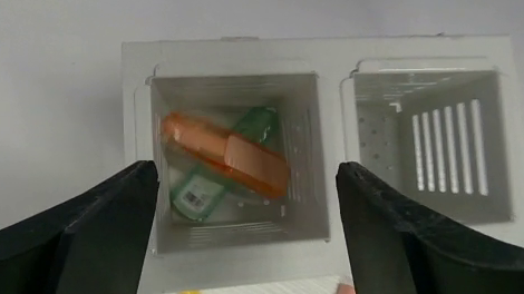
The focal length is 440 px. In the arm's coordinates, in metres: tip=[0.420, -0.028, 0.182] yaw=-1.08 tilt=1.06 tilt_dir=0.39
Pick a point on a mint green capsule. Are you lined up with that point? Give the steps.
Mint green capsule: at (200, 189)
Going straight down, the gripper lands at: (219, 180)
Offset right in the image ≈ -0.013 m
Offset up in the image ≈ -0.005 m
Image right, in the arm's axes = (cos(yaw), sin(yaw)) = (cos(-1.08), sin(-1.08)) = (0.471, -0.882)
Image up, in the arm's axes = (-sin(yaw), cos(yaw)) = (0.882, 0.471)
Move = offset right × image right + offset up × image up = -0.013 × (0.471, -0.882) + (-0.005) × (0.882, 0.471) = (-0.011, 0.009) m
New position = tip + move = (0.420, -0.028) + (-0.011, 0.009) = (0.409, -0.019) m
Distance to move = √((-0.011)² + 0.009²) = 0.014 m
Lined up (within 0.02 m)? 0.014 < 0.02, so yes
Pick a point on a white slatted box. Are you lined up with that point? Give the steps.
White slatted box: at (318, 56)
Going straight down, the gripper lands at: (219, 180)
Offset right in the image ≈ 0.040 m
Offset up in the image ≈ 0.057 m
Image right, in the arm's axes = (cos(yaw), sin(yaw)) = (cos(-1.08), sin(-1.08)) = (0.471, -0.882)
Image up, in the arm's axes = (-sin(yaw), cos(yaw)) = (0.882, 0.471)
Move = offset right × image right + offset up × image up = 0.040 × (0.471, -0.882) + 0.057 × (0.882, 0.471) = (0.069, -0.008) m
New position = tip + move = (0.420, -0.028) + (0.069, -0.008) = (0.489, -0.036) m
Distance to move = √(0.069² + (-0.008)²) = 0.069 m
Lined up (within 0.02 m)? 0.069 ≥ 0.02, so no
